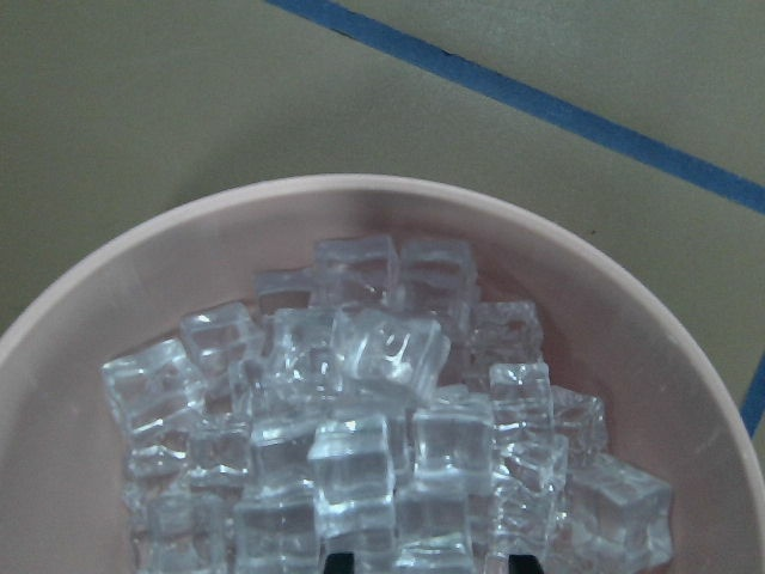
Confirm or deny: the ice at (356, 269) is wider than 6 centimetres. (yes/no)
No

